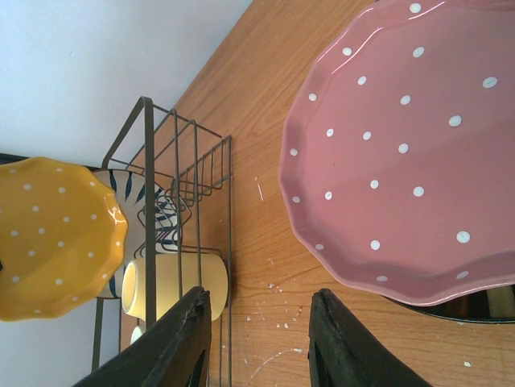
Operator check: the pink plate at pixel (x=397, y=169) left or right of TCP?
Answer:
Easy: right.
What's the camera depth reading for the pink plate at pixel (x=397, y=169) (cm)?
Answer:
About 20.1 centimeters from the camera.
